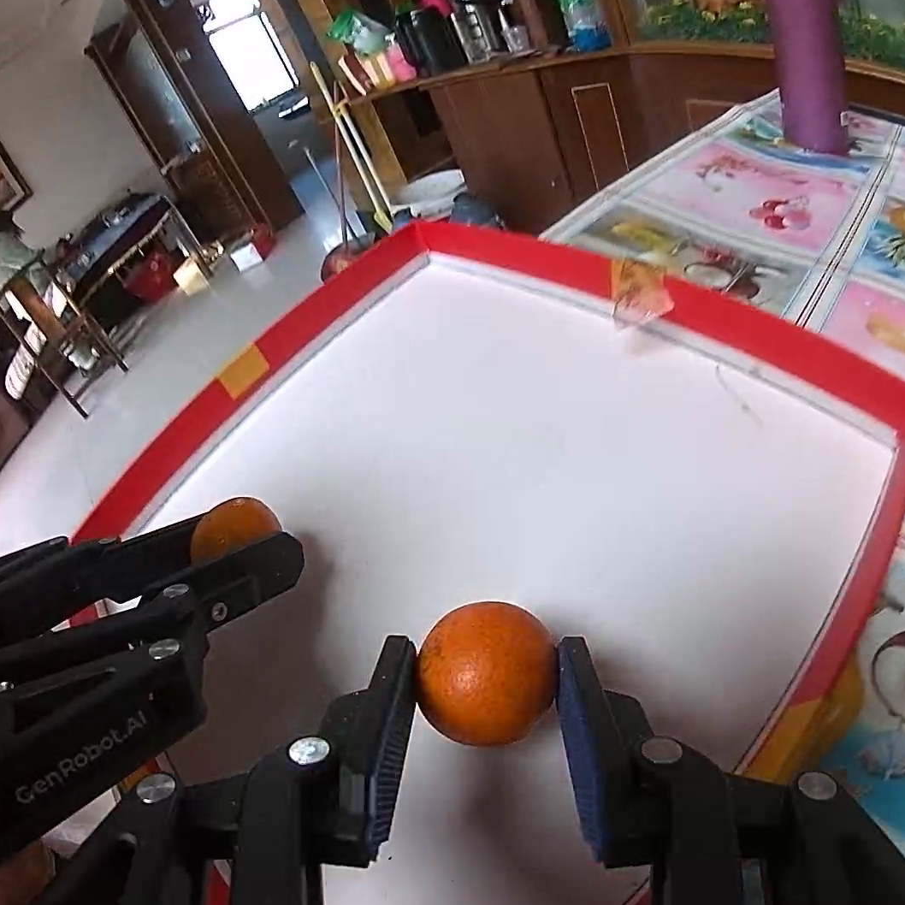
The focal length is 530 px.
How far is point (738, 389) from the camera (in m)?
0.17
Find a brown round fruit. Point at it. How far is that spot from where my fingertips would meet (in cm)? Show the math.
Where the fingertips would meet: at (489, 660), depth ≈ 12.9 cm
Brown round fruit: at (488, 659), depth ≈ 10.5 cm
Ahead = object depth - fingertip depth = 10.5 - 12.9 = -2.4 cm
Right of the fingertips ≈ 0.0 cm
Down from the fingertips ≈ -0.7 cm
Total distance = √(ahead² + right² + down²) = √((-2.4)² + 0.0² + (-0.7)²) = 2.5 cm
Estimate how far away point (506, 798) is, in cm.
12.3
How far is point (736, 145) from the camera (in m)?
0.31
